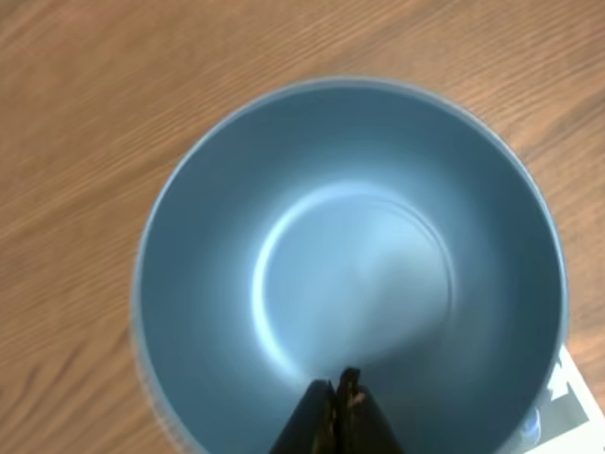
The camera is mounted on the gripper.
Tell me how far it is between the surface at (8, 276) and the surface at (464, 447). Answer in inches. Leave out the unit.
12.3
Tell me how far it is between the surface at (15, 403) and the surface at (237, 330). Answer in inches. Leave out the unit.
7.4
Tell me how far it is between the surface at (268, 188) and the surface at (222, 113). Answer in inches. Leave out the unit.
4.0
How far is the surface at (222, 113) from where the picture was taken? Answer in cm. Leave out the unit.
32.2
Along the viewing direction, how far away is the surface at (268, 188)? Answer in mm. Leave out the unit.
243
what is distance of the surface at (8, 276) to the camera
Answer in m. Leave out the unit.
0.346
